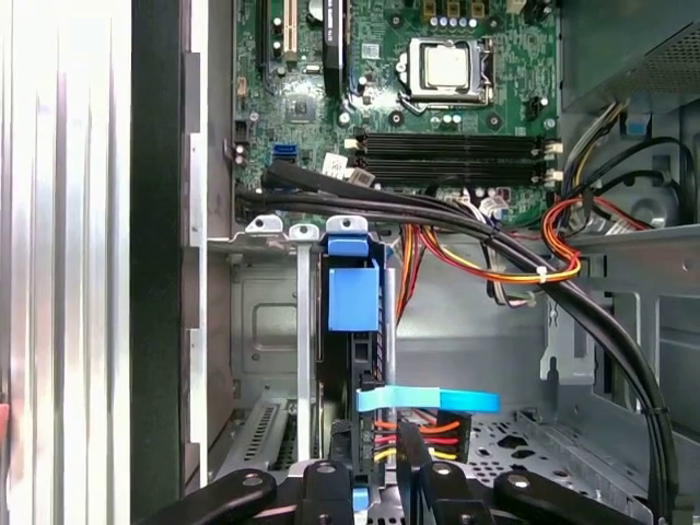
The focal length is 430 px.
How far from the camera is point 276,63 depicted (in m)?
0.318

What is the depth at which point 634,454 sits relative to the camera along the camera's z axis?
0.814 ft

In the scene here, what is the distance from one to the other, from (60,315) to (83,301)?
0.020 m

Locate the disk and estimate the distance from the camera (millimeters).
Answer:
[351,301], 179 millimeters

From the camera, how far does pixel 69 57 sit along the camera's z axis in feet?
1.071

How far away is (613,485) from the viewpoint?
22.0cm

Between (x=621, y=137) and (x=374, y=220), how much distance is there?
23.1 cm

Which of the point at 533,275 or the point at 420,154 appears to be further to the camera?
the point at 420,154

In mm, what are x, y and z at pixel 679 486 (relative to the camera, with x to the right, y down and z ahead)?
(164, 108, 213)

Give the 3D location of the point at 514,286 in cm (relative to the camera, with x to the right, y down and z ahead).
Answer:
(12.3, 1.4, 32.5)

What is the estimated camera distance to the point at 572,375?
0.285 m

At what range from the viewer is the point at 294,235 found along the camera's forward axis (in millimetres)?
178

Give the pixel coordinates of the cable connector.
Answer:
(453, 436)

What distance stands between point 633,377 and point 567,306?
1.91 inches

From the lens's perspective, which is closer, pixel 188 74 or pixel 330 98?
pixel 188 74

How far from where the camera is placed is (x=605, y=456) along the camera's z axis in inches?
10.61

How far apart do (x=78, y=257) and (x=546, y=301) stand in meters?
0.340

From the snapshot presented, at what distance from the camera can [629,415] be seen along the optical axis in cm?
25.3
